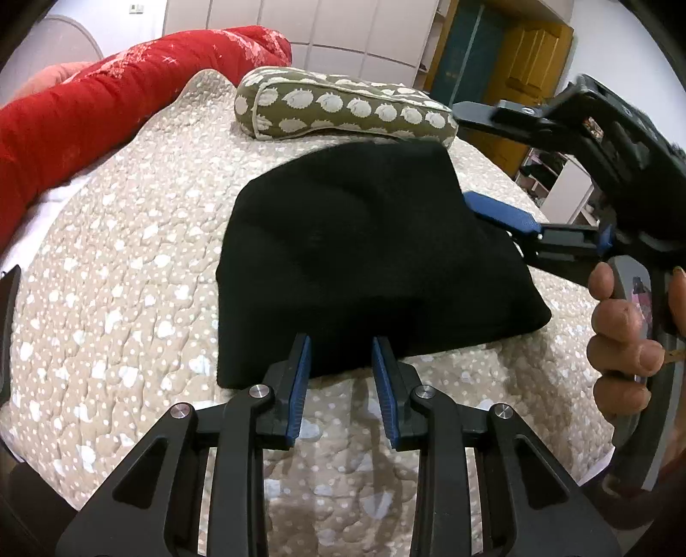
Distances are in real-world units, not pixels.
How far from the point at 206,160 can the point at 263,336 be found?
0.929 feet

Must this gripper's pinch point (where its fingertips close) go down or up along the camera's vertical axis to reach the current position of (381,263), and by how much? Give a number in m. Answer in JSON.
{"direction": "up", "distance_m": 0.043}

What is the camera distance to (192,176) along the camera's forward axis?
10.14 inches

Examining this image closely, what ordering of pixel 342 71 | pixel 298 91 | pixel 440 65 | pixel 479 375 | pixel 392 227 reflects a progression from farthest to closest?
pixel 440 65, pixel 342 71, pixel 298 91, pixel 479 375, pixel 392 227

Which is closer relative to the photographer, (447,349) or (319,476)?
(319,476)

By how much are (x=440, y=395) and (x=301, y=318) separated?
78mm

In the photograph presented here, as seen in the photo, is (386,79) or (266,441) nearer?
(266,441)

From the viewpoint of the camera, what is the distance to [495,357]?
0.17 m

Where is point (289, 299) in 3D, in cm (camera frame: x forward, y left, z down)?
(12.9, 2.5, 1.0)

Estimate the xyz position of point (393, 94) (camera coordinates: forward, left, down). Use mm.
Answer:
(439, -110, -384)

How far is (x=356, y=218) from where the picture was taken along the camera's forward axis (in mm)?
133

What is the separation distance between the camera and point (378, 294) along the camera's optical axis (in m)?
0.13

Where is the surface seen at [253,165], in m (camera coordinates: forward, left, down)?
(0.295, 0.107, -0.143)

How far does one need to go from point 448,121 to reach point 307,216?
0.43 m

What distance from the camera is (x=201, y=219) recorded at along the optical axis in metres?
0.21

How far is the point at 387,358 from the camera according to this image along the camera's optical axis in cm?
9.9

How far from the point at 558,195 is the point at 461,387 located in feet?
5.97

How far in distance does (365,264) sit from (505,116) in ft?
0.33

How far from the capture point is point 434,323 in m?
0.15

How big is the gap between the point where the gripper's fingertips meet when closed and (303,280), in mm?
39

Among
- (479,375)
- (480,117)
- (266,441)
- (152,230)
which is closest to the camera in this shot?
(266,441)

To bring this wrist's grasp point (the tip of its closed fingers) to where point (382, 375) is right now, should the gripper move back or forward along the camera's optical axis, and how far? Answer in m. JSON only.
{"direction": "back", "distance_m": 0.039}

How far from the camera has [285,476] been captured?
0.332 feet

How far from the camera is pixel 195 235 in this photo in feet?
0.64

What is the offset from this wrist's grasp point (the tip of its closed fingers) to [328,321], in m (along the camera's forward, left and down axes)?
(0.002, 0.006, -0.014)
